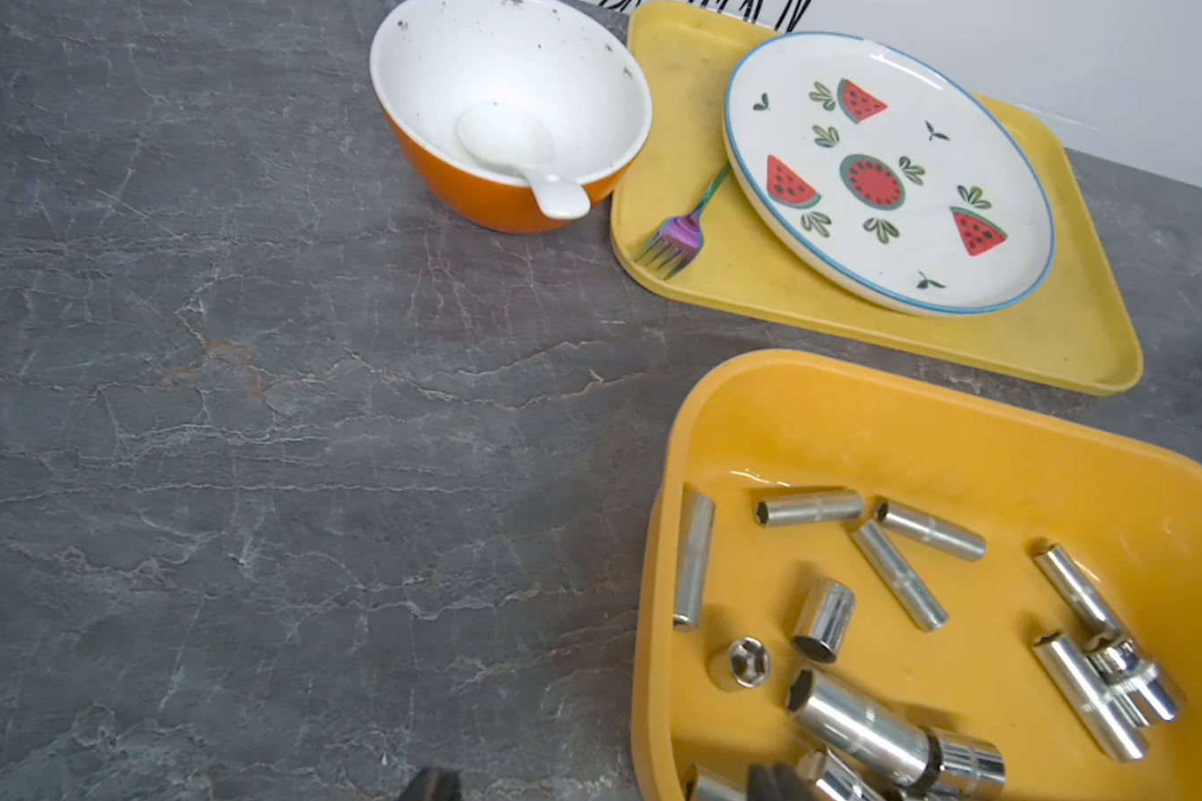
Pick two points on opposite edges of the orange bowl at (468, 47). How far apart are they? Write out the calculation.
True span ~ 11.9 cm
Opposite edges: (385, 20), (618, 180)
Span in the image = sqrt((618 - 385)**2 + (180 - 20)**2) = 283 px
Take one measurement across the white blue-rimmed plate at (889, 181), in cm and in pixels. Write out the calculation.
True span ~ 20.3 cm
Opposite edges: (733, 74), (1042, 280)
Span in the image = sqrt((1042 - 733)**2 + (280 - 74)**2) = 371 px
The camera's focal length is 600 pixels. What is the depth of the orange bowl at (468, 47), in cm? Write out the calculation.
Depth = focal length * true span / span in the image = 600 * 11.9 / 283 = 25.2 cm
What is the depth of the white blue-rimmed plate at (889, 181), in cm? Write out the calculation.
Depth = focal length * true span / span in the image = 600 * 20.3 / 371 = 32.8 cm
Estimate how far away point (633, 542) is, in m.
0.238
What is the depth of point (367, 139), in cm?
29.5
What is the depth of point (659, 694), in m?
0.153
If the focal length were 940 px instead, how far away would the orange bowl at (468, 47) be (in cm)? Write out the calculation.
Depth = focal length * true span / span in the image = 940 * 11.9 / 283 = 39.5 cm
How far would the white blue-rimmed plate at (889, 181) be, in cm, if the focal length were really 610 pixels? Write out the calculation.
Depth = focal length * true span / span in the image = 610 * 20.3 / 371 = 33.4 cm
